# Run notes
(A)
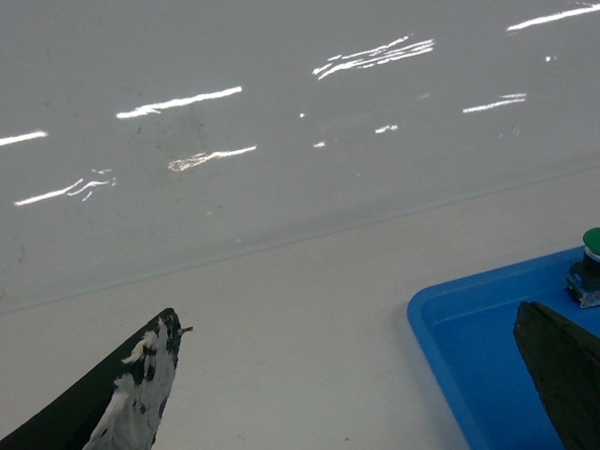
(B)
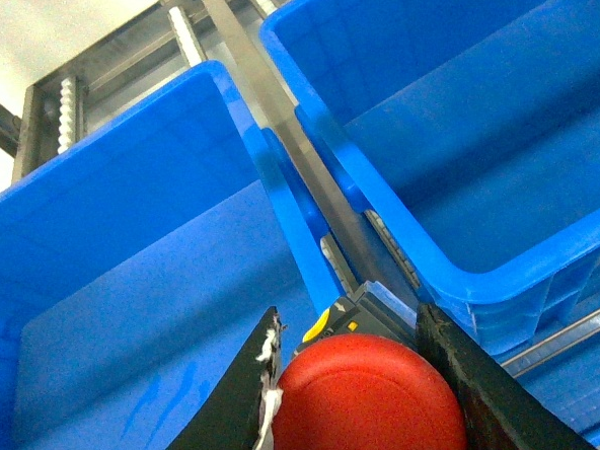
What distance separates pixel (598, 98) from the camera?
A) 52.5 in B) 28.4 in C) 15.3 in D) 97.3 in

C) 15.3 in

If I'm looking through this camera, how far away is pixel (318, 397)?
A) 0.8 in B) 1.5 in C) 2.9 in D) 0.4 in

C) 2.9 in

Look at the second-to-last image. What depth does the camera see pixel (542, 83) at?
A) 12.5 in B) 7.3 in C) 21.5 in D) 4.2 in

C) 21.5 in

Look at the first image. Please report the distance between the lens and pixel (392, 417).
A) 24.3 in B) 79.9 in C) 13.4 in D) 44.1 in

C) 13.4 in

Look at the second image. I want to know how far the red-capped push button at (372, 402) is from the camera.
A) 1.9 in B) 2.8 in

B) 2.8 in

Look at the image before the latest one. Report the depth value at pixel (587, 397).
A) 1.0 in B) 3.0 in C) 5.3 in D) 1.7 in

B) 3.0 in

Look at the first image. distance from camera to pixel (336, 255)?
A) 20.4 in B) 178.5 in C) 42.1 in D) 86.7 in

A) 20.4 in

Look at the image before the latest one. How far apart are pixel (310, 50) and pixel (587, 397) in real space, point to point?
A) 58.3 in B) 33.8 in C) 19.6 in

C) 19.6 in

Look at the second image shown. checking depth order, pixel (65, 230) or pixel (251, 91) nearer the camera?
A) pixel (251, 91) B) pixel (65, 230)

B) pixel (65, 230)

